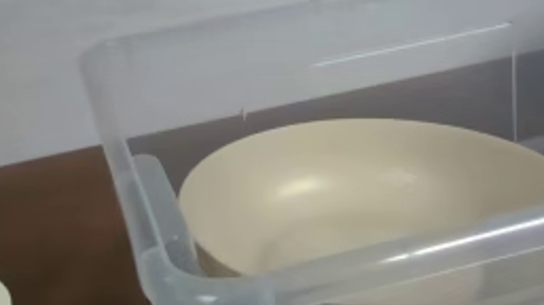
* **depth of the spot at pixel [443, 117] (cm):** 50.3
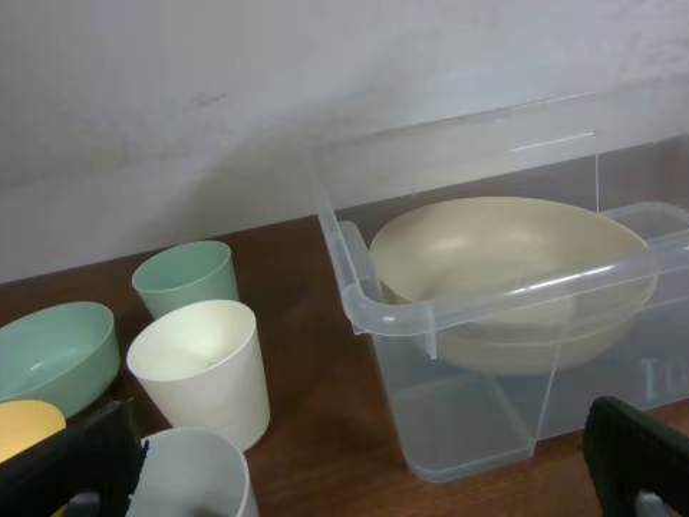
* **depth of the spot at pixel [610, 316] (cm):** 21.6
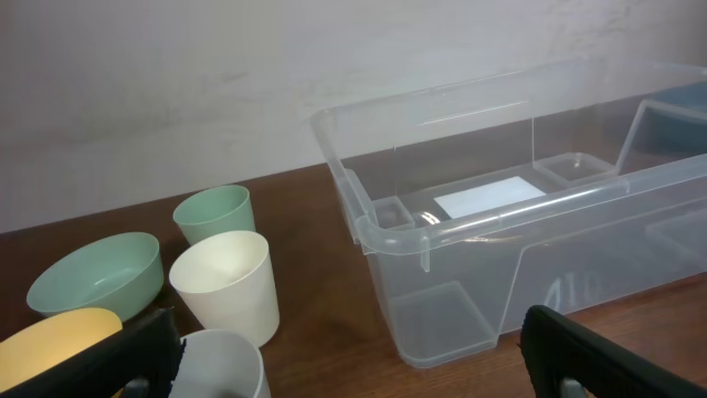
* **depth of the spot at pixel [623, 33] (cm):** 63.5
